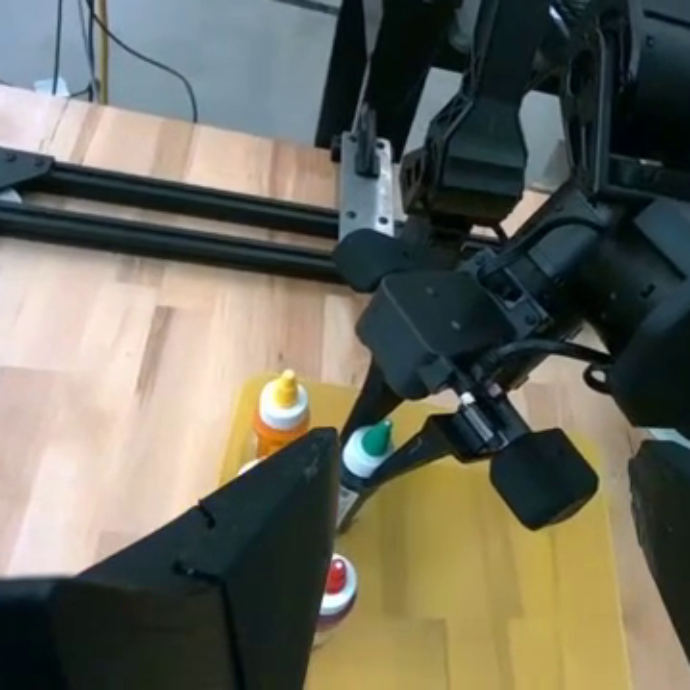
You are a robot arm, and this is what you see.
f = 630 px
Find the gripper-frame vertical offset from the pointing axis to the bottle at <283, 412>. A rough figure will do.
4 inches down.

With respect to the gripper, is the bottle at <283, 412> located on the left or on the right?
Left.

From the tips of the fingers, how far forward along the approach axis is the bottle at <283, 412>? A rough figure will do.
About 9 inches.

